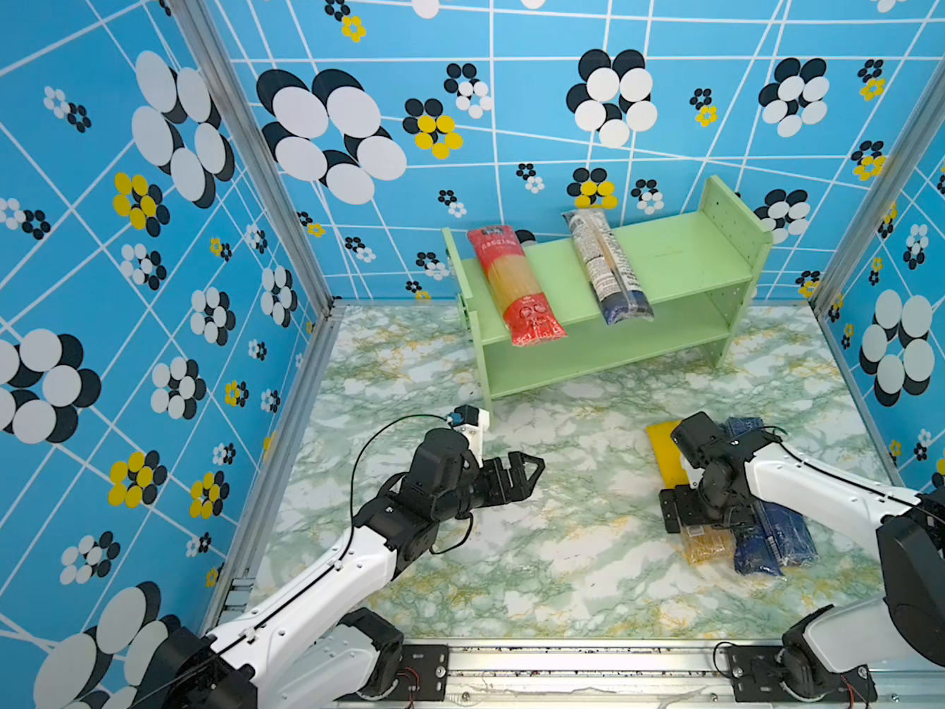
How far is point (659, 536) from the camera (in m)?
0.879
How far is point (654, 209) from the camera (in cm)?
108.1
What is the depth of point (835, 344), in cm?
120.7
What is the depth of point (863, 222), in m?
1.052
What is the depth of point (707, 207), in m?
0.990
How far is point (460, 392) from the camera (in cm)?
107.1
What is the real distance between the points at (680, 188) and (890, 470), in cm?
68.7
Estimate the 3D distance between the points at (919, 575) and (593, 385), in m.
0.690
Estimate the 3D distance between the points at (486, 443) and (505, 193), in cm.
50.2
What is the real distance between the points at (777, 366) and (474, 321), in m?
0.703
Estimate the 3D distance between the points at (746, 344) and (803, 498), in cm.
63.6
